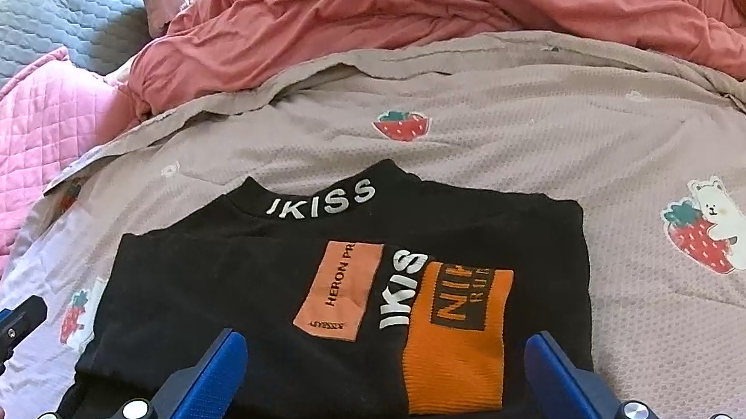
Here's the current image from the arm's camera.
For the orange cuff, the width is 2 inches.
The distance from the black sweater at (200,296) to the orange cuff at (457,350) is 7 inches.
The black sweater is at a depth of 9 inches.
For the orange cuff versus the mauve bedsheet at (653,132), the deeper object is the mauve bedsheet.
